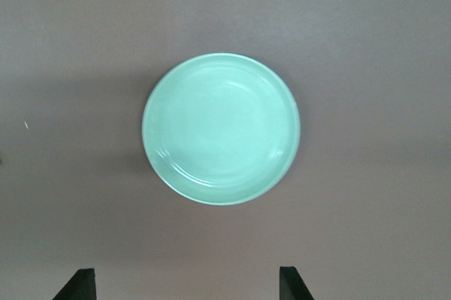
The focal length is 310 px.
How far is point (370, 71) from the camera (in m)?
0.389
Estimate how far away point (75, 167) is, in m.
0.442
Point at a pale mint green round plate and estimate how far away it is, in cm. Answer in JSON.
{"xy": [221, 128], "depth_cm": 41.5}
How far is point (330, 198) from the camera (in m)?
0.444
